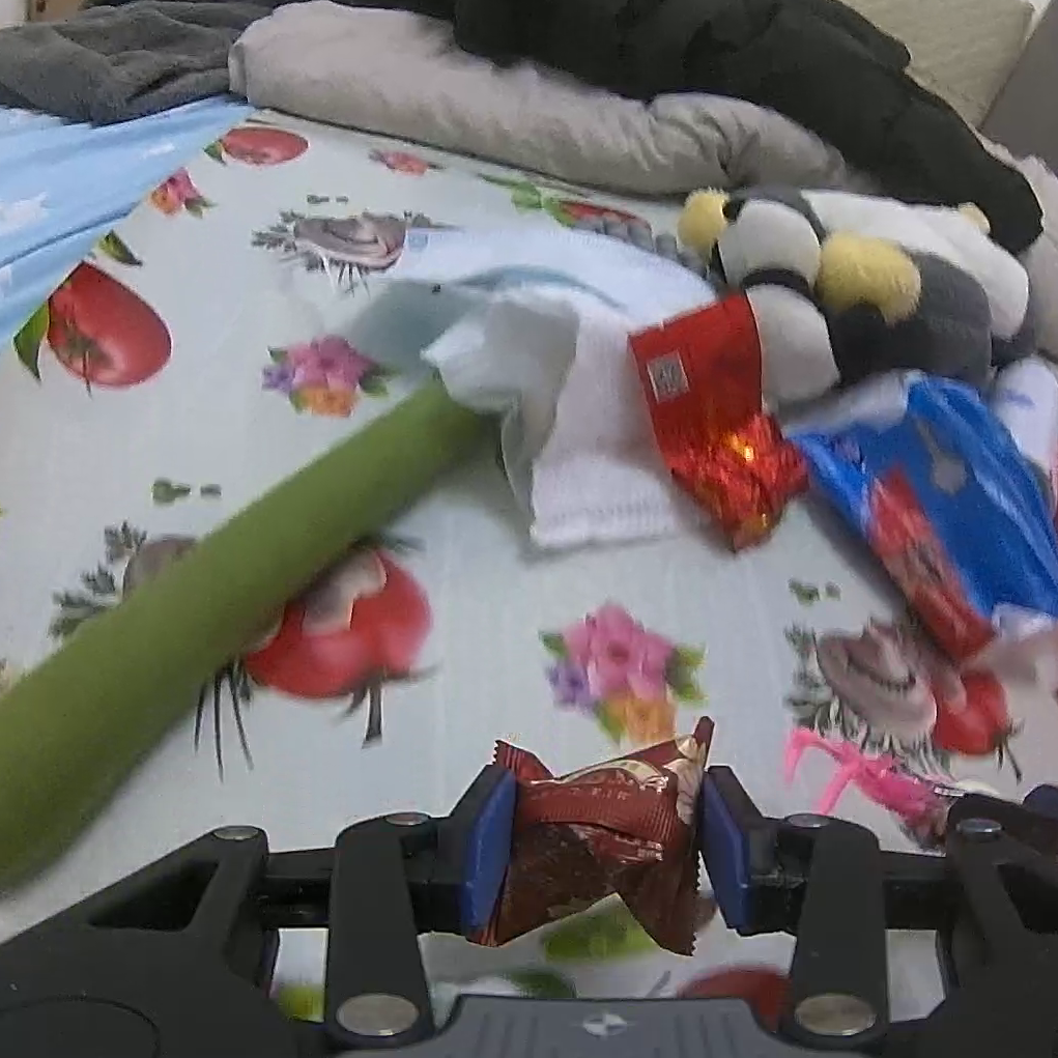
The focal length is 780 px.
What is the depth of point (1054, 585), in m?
0.308
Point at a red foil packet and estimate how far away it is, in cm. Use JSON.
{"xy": [715, 410], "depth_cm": 30.9}
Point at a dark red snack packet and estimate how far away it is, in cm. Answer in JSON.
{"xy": [601, 846], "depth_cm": 13.4}
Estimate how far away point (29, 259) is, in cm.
27.7
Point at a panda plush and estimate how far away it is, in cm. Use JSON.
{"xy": [860, 276], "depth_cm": 34.8}
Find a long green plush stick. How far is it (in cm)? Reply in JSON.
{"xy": [197, 618], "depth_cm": 19.0}
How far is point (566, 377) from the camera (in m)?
0.260
